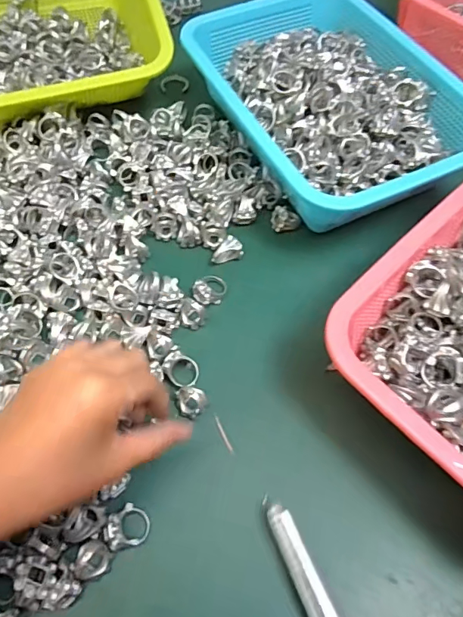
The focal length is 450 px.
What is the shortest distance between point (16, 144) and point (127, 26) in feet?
0.62

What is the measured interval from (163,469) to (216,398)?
58mm

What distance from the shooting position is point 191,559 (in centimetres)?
27.8

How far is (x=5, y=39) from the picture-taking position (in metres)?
0.44

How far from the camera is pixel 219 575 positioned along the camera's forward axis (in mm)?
275

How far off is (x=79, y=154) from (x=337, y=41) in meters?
0.28

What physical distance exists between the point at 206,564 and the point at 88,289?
0.654 feet

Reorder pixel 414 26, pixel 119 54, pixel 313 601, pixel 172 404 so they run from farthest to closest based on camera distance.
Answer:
pixel 414 26 → pixel 119 54 → pixel 172 404 → pixel 313 601

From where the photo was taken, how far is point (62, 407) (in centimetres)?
20.2

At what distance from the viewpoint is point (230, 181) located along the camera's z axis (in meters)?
0.40

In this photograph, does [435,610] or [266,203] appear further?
[266,203]

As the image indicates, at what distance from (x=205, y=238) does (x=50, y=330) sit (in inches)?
5.70

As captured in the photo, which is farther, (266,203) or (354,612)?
(266,203)

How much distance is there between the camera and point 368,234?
38.7 centimetres

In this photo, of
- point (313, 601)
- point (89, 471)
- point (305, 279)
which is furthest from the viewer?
point (305, 279)

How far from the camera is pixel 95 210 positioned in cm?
37.4

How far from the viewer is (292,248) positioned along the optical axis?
38.6cm

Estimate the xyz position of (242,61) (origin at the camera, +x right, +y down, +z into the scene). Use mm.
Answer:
(10, -244, 426)

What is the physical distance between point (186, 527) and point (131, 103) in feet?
1.34

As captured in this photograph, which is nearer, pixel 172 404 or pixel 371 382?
pixel 371 382

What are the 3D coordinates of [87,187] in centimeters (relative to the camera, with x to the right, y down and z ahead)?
(-12.8, -10.9, 38.8)

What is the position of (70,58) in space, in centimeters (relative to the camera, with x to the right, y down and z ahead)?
(-16.7, -26.0, 44.5)

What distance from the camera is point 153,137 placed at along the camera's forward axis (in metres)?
0.42
